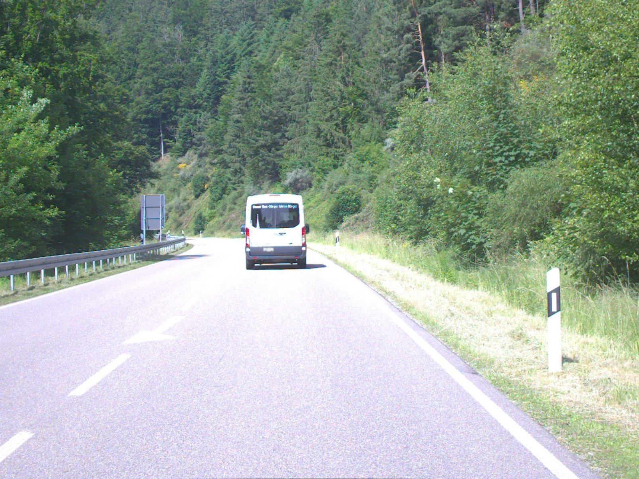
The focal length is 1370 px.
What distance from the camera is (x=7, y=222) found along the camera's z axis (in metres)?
45.5

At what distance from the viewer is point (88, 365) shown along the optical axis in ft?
48.3

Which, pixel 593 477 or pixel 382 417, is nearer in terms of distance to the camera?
pixel 593 477

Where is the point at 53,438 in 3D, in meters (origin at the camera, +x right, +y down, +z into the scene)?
(-1.88, 1.40, 9.68)

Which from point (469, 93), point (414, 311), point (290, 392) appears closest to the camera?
point (290, 392)

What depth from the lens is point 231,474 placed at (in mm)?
8332

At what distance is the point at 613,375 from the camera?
1371 cm

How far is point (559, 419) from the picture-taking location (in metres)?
10.7

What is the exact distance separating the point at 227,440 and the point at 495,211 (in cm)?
2674

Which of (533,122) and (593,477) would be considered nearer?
(593,477)

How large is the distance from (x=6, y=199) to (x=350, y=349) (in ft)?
85.6

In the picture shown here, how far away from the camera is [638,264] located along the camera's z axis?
2188cm

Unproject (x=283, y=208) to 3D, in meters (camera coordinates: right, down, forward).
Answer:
(-1.15, -0.98, 43.84)

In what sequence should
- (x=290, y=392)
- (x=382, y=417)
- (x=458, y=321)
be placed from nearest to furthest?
(x=382, y=417) → (x=290, y=392) → (x=458, y=321)

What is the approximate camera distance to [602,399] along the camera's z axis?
1185 cm

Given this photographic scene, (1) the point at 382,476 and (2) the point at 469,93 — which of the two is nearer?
(1) the point at 382,476

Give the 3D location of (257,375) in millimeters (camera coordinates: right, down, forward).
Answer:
(-624, 1361, 13793)

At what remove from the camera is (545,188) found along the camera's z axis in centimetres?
3098

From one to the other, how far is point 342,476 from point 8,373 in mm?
6682

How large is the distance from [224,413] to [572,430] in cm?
276

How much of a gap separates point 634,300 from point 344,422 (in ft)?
33.0

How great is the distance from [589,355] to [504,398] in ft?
10.6

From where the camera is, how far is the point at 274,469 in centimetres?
862
